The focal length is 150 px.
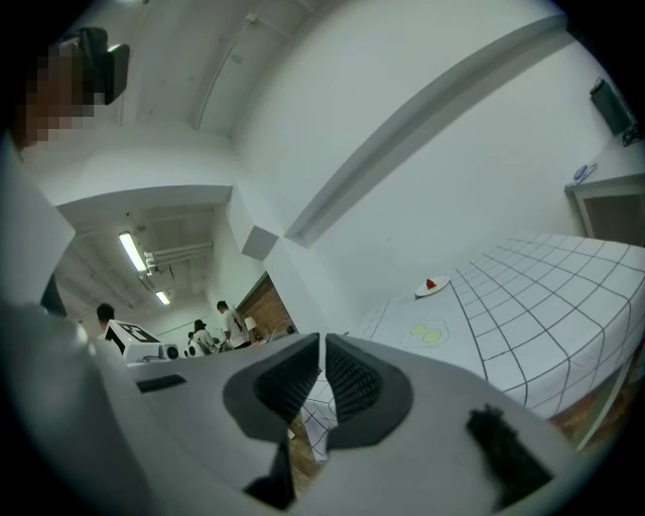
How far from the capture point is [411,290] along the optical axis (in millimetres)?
757

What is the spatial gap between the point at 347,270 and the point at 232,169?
1.556 m

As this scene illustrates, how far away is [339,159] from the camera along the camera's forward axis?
2.664 ft

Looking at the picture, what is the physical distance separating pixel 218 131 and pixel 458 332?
2815mm

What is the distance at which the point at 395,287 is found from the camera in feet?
2.659

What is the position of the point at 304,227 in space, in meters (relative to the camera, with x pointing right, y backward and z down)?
(-0.141, -1.150, -0.229)

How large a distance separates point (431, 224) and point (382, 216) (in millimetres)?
262

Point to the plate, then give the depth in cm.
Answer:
[439, 284], 61.0 cm

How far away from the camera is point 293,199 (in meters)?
1.079

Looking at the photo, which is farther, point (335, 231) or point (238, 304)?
point (238, 304)

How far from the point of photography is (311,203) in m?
0.970

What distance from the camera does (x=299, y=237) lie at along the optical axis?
1.205 metres

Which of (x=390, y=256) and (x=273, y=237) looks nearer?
(x=390, y=256)

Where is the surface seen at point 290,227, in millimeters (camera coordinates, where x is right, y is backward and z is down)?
(-242, -1111, -223)

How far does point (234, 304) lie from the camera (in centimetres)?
243.3

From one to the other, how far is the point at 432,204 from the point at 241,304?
2722 millimetres

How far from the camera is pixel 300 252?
3.829 feet

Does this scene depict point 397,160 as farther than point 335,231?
No
